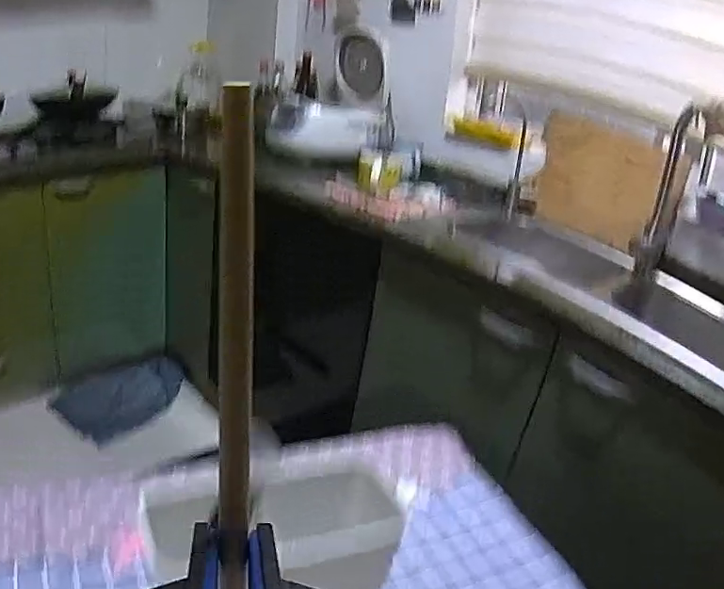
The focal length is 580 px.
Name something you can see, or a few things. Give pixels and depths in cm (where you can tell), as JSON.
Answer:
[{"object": "wooden chopstick", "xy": [236, 310]}, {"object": "white utensil caddy", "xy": [329, 527]}, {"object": "sink", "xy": [696, 320], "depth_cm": 99.1}]

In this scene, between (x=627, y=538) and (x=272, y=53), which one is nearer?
(x=627, y=538)

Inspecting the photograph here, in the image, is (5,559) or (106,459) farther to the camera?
(106,459)

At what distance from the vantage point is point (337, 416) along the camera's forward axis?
1351mm

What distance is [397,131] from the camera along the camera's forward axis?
5.740ft

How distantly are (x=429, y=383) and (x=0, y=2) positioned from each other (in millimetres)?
1851

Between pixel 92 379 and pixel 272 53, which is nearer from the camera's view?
pixel 92 379

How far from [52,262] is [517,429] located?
4.399ft

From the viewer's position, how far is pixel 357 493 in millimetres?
341

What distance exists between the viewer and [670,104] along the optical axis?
4.042 feet

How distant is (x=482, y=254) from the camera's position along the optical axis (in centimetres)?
105.2

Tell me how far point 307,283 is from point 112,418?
81.6cm

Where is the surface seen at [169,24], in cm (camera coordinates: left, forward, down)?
(69.2, 206.1, -111.3)

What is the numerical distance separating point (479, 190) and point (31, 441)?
1489 mm

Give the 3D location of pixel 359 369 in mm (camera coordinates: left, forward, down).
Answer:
(6, 1266, 163)

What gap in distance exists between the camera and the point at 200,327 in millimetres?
1749

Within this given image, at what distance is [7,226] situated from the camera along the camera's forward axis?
4.558ft

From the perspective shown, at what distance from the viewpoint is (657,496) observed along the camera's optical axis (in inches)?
30.99
